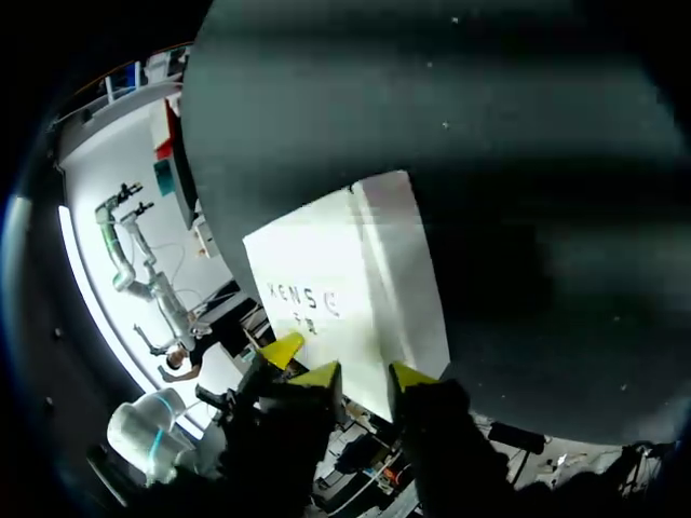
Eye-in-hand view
Distance of the spot at pixel [408, 326] from camera < 70mm? Answer yes or no. -> no
What is the distance between the camera and the spot at pixel [549, 313]? -> I'd say 88mm.
Quick one: depth of the spot at pixel [370, 110]? -> Close to 100mm.
I'd like the distance from the camera to the spot at pixel [396, 134]. -> The depth is 100mm.
Report the depth value at the spot at pixel [256, 132]. -> Around 179mm.
